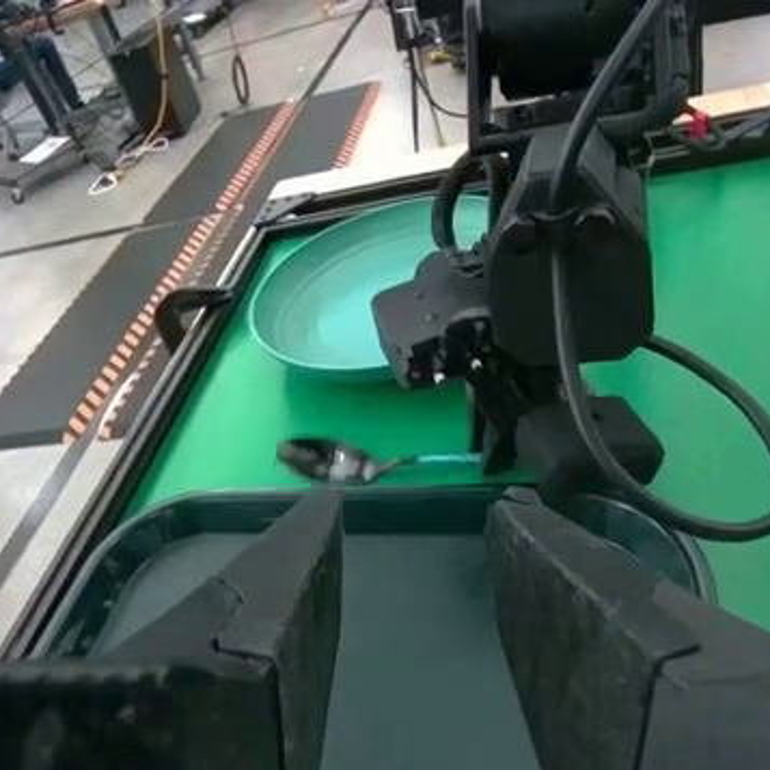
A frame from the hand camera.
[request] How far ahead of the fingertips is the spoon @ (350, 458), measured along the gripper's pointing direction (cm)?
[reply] 32.5 cm.
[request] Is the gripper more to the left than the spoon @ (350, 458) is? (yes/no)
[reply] No.
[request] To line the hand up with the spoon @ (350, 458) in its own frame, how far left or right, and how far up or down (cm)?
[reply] 1.2 cm left; 14.2 cm down.
